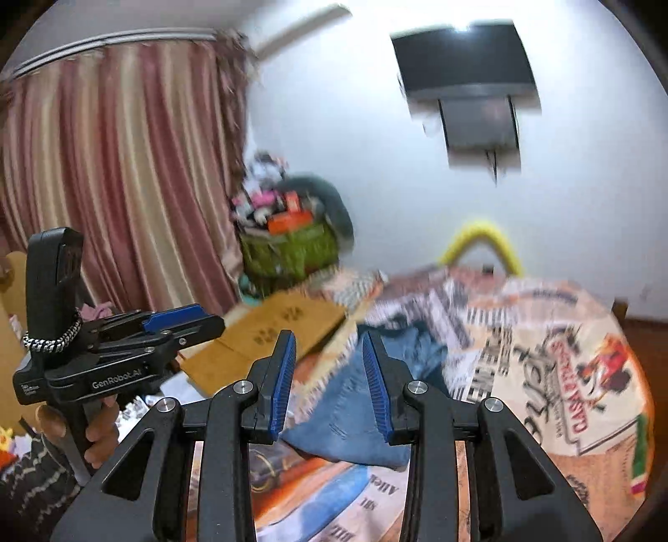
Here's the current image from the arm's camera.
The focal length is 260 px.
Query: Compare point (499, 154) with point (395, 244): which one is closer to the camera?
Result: Point (499, 154).
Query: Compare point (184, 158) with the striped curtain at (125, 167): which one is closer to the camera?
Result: The striped curtain at (125, 167).
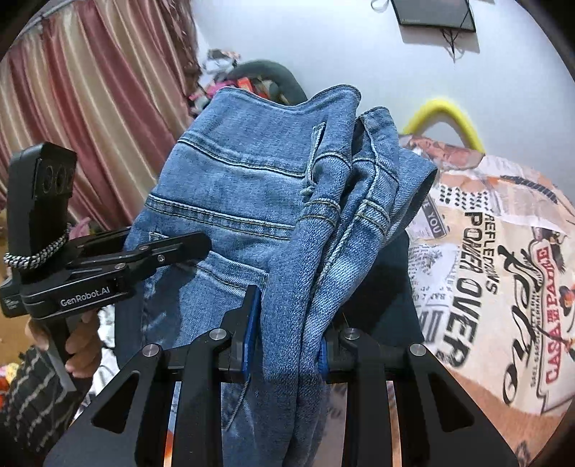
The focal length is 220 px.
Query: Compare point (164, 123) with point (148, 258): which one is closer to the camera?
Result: Point (148, 258).
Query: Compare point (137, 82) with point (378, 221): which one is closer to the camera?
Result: Point (378, 221).
